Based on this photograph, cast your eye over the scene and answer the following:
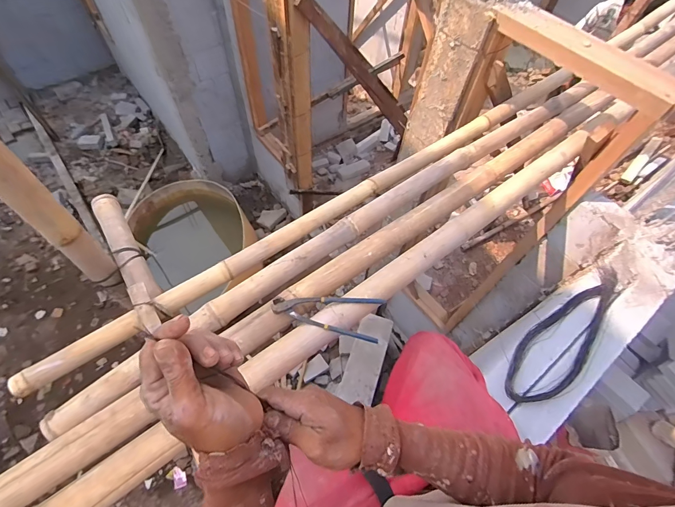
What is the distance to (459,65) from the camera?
108.0 cm

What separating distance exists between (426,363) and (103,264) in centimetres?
74.1

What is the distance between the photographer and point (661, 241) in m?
0.954

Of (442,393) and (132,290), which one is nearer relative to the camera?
(442,393)

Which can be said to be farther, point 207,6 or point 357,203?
point 207,6

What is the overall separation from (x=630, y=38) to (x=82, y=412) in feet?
7.634

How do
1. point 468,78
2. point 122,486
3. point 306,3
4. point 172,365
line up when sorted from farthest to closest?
point 306,3
point 468,78
point 122,486
point 172,365

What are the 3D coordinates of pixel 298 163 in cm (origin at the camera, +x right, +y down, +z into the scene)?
(-29.1, -66.9, 262.4)

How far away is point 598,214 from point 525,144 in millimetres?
294

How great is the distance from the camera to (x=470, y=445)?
14.56 inches

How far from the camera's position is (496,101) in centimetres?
118.3

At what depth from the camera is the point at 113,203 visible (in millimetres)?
937

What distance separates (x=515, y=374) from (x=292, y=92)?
1.905 meters

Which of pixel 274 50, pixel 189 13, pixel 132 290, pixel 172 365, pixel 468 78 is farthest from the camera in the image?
pixel 189 13

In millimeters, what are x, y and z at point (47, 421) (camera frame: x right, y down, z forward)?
(-499, 288, 609)

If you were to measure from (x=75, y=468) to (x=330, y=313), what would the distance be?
0.493m

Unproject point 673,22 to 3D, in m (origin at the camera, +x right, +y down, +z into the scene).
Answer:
(1.378, -0.948, 1.451)

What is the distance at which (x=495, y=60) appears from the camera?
103.2 cm

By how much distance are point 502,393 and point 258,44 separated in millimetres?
2503

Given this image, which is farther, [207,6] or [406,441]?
[207,6]

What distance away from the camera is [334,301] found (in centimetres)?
71.8

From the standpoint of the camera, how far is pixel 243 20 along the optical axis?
2.249 metres

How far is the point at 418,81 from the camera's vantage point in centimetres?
127.2
